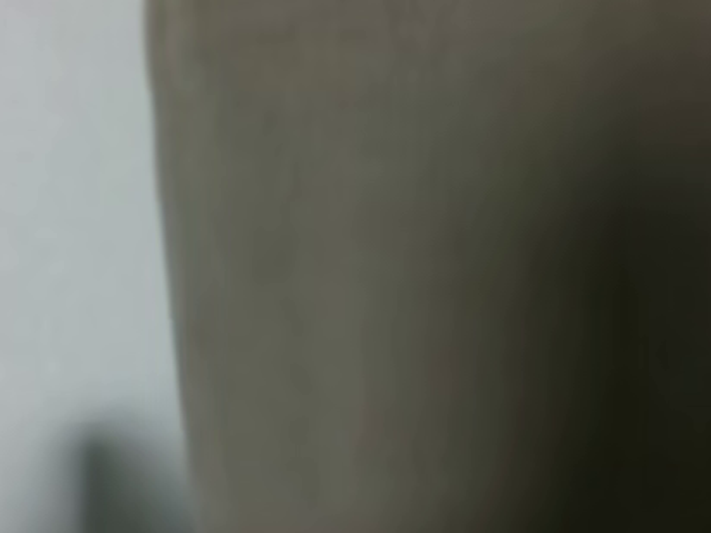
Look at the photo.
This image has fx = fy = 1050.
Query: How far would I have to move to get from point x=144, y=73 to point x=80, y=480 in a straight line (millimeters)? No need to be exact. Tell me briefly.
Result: Between point x=144, y=73 and point x=80, y=480, the distance is 57mm.
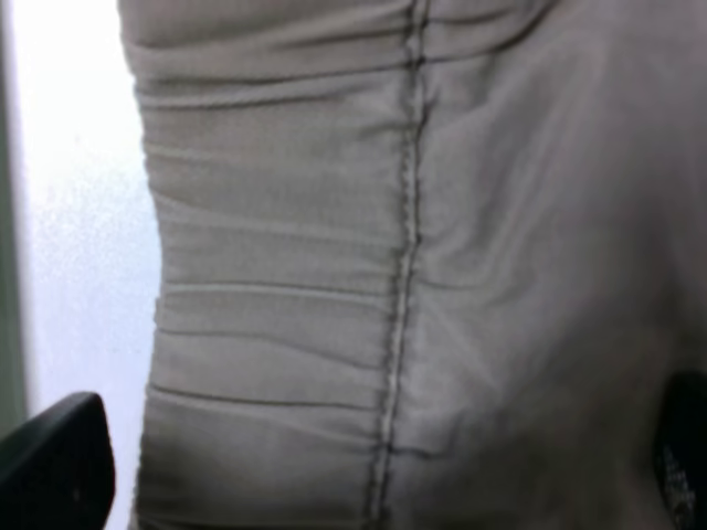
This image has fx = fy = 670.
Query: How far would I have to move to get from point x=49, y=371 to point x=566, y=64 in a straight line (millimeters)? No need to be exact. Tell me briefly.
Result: Between point x=49, y=371 and point x=566, y=64, the distance is 117mm.
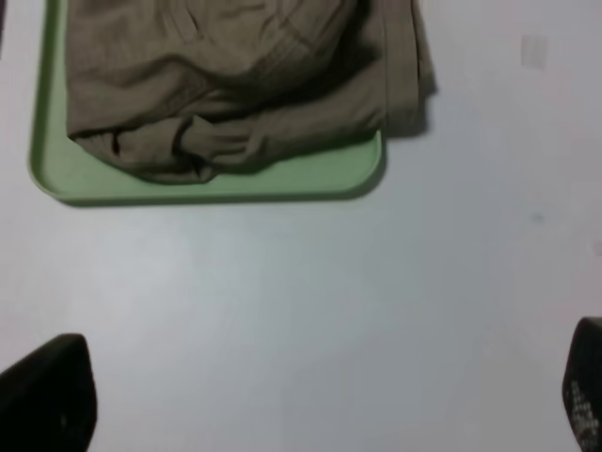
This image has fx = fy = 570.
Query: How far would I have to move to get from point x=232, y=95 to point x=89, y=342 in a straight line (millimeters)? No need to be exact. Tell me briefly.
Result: Between point x=232, y=95 and point x=89, y=342, the distance is 194mm.
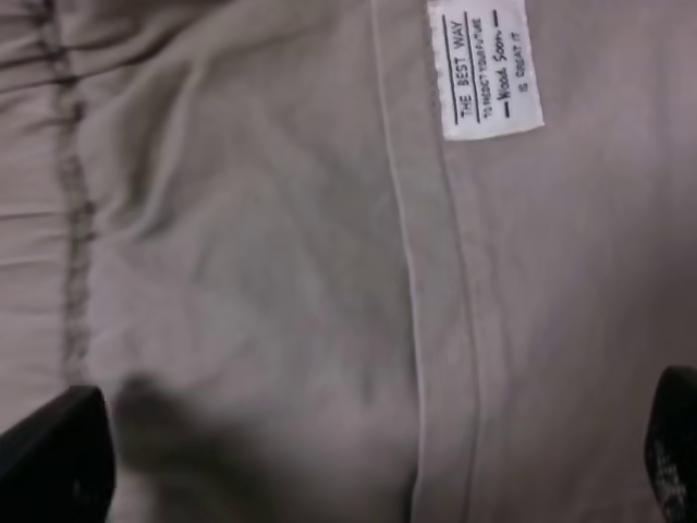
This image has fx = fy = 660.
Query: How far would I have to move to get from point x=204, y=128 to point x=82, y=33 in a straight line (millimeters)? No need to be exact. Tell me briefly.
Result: Between point x=204, y=128 and point x=82, y=33, the distance is 30mm.
